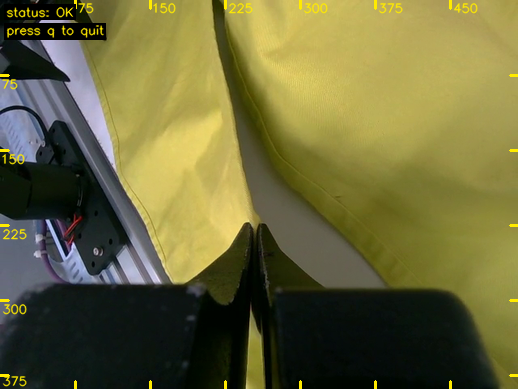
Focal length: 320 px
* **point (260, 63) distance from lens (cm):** 18.7
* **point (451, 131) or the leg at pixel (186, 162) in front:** point (451, 131)
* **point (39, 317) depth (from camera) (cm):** 3.2
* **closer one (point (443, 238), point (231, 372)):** point (231, 372)
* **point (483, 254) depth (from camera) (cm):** 17.6
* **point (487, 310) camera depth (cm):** 17.5
